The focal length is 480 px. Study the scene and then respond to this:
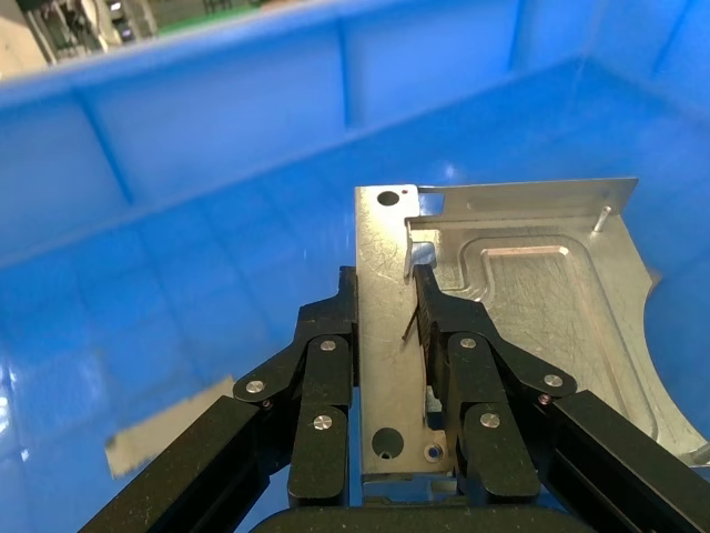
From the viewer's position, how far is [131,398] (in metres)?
0.25

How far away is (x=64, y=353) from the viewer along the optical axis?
0.27m

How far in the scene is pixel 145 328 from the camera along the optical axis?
0.929ft

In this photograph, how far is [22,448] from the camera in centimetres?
23.5

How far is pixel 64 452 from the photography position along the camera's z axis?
232 mm

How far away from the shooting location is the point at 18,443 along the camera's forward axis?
0.24m

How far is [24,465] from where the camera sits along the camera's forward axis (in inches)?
8.99

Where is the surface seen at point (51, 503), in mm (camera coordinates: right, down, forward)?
(-139, 108, 216)

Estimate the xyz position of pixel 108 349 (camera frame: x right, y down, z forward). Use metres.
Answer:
(-0.141, 0.047, 0.273)

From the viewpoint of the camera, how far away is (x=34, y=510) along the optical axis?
0.704 ft

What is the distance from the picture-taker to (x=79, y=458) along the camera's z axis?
0.756 feet
